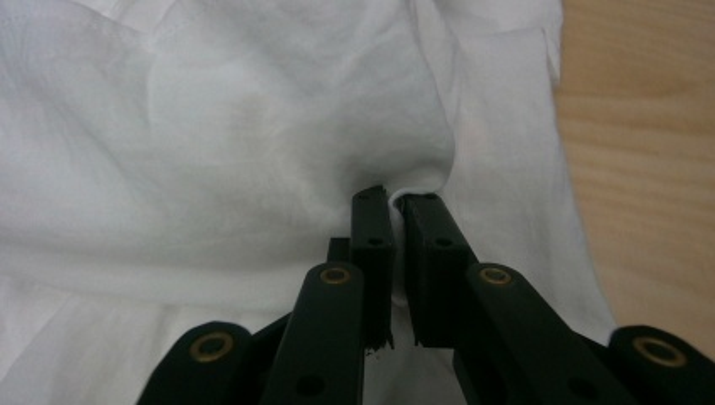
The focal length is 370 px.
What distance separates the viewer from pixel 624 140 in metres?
0.131

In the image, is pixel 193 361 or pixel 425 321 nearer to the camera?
pixel 193 361

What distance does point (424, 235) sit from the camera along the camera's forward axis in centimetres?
8.0

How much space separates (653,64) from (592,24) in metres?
0.029

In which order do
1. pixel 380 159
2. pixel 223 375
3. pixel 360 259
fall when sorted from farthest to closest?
pixel 380 159, pixel 360 259, pixel 223 375

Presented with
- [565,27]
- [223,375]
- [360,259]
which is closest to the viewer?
[223,375]

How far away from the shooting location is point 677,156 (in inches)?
4.93

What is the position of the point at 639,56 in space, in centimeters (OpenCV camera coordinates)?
(11.1, -5.7, 14.2)

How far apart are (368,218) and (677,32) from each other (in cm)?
15.5

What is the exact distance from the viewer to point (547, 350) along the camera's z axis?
0.053 metres

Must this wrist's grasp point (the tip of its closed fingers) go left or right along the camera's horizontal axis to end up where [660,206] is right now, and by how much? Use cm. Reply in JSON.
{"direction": "right", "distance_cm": 9.3}

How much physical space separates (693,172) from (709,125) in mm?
20

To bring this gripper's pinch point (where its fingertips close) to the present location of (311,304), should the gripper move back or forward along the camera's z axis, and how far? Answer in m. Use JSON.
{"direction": "back", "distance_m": 0.048}

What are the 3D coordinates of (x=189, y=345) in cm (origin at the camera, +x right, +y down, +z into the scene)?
(-2.7, 2.3, 5.8)

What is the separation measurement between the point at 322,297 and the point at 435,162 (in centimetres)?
6.0

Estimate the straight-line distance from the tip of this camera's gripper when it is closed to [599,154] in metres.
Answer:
0.085

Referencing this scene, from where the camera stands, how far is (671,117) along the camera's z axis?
13.0cm

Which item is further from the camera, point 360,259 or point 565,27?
point 565,27

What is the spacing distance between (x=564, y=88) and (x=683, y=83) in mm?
44

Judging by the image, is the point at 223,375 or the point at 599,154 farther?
the point at 599,154

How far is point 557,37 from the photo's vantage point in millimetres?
148

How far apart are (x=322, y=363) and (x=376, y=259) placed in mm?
29

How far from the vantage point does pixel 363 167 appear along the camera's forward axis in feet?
0.357

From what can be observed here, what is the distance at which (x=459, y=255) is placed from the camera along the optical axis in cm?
7.6

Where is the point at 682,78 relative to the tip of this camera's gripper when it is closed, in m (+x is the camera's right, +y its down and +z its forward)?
(0.113, -0.053, 0.024)

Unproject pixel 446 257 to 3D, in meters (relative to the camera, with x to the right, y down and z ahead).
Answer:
(0.018, 0.011, 0.076)

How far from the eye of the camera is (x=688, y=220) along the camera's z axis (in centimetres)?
11.9
